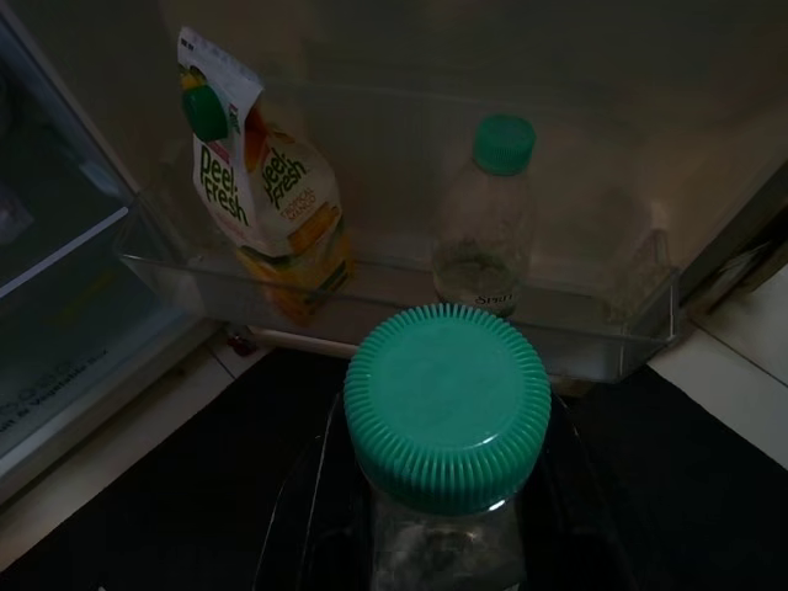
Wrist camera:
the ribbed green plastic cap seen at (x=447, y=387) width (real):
1.1 in
